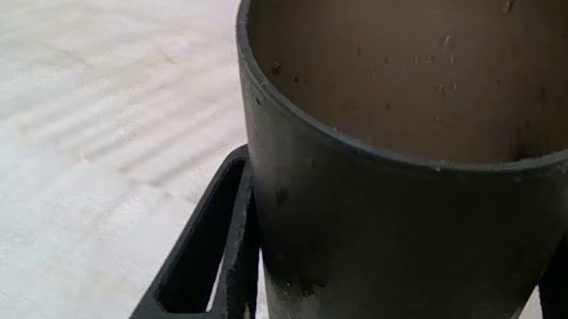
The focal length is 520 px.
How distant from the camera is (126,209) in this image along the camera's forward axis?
0.820ft

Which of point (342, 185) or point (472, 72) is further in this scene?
point (472, 72)

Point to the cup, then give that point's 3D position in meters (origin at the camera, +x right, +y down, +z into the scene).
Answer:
(421, 268), at (0.023, 0.018, 0.083)

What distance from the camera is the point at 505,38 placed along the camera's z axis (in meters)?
0.126

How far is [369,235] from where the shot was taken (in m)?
0.082

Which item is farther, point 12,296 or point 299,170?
point 12,296

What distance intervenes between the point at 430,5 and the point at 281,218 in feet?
0.242

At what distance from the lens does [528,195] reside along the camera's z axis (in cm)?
7.3

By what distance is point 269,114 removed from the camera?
0.085 m

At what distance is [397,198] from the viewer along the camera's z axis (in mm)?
74

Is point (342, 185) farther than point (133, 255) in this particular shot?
No

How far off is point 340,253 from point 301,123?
25mm

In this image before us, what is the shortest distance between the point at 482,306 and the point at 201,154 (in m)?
0.204

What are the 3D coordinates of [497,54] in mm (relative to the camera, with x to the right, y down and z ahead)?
(55, -27, 129)

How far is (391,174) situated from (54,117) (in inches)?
10.96

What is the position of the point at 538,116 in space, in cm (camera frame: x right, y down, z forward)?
(6.0, -1.0, 11.7)

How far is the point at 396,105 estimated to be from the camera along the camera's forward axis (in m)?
0.149

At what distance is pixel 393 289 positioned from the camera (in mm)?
89
